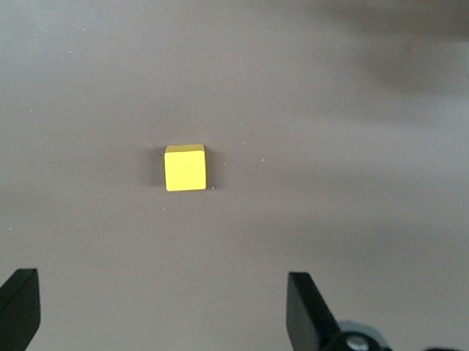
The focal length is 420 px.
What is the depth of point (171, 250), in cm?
59.3
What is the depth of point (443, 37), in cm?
54.4
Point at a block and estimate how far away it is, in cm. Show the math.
Pixel: (184, 167)
Opposite edges: (164, 169), (207, 167)
Apparent span = sqrt((207 - 164)^2 + (169 - 167)^2) = 43 px
True span ≈ 5.3 cm
Distance = focal length * true span / apparent span = 420 * 5.3 / 43 = 51.8 cm
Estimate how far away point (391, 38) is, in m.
0.545
